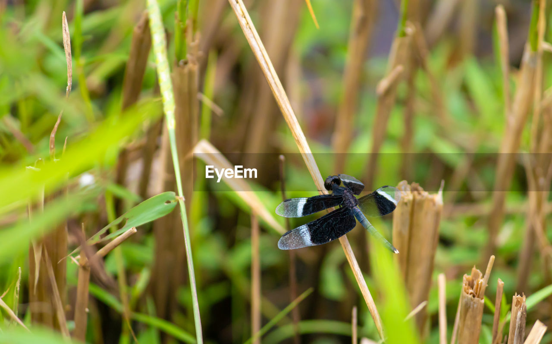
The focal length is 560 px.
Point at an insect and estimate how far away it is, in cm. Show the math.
Position in the image: (338, 215)
Edge pixels: (278, 241), (399, 195)
Span in the image = √((399 − 278)² + (241 − 195)²) = 129 px
Actual span ≈ 5.7 cm
Distance from the camera = focal length × actual span / span in the image = 560 × 5.7 / 129 = 24.7 cm
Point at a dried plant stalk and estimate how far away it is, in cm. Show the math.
Position in the image: (512, 139)
Edge pixels: (486, 254), (537, 5)
Span in the image = √((537 − 486)² + (254 − 5)²) = 254 px
Actual span ≈ 12.9 cm
Distance from the camera = focal length × actual span / span in the image = 560 × 12.9 / 254 = 28.4 cm
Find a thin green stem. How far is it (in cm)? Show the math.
Position in the image: (208, 95)
Edge pixels: (205, 139), (212, 51)
Span in the image = √((212 − 205)² + (139 − 51)²) = 88 px
Actual span ≈ 5.4 cm
Distance from the camera = focal length × actual span / span in the image = 560 × 5.4 / 88 = 34.4 cm
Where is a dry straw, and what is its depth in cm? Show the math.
Position in the image: (417, 241)
Edge pixels: (416, 184), (421, 332)
Span in the image = √((421 − 416)² + (332 − 184)²) = 148 px
Actual span ≈ 6.1 cm
Distance from the camera = focal length × actual span / span in the image = 560 × 6.1 / 148 = 23.1 cm
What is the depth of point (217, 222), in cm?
40.1
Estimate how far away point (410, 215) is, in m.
0.23
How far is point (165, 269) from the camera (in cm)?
29.2
